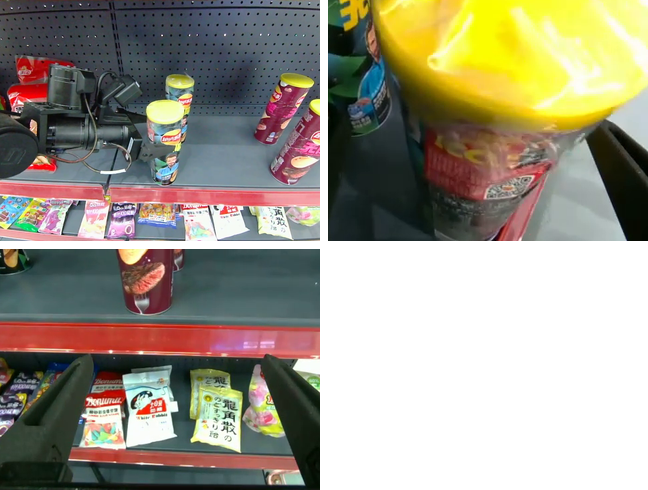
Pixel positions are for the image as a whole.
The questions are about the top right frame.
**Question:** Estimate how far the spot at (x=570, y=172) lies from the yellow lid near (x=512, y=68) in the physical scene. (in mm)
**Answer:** approx 1361 mm

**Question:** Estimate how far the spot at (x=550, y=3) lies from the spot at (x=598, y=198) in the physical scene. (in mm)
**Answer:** approx 1380 mm

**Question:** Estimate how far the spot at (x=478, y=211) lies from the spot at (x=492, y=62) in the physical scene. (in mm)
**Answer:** approx 75 mm

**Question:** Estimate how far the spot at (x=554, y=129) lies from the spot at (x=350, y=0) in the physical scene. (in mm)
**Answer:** approx 151 mm

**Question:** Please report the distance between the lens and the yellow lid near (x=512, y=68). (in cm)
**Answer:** I'd say 6.2 cm.

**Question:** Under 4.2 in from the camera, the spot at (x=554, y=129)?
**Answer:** Yes

